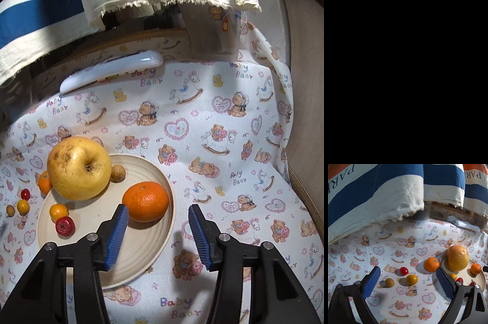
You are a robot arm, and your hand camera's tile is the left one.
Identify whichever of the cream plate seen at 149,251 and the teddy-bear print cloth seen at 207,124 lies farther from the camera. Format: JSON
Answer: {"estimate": "teddy-bear print cloth"}
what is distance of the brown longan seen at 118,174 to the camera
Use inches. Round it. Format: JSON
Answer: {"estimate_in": 8}
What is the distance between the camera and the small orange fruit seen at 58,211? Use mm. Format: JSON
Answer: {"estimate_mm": 164}
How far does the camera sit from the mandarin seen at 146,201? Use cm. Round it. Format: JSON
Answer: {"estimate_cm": 15}
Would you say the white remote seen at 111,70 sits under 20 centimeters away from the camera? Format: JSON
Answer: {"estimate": true}
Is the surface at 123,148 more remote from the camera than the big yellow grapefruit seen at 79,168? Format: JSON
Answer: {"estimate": true}
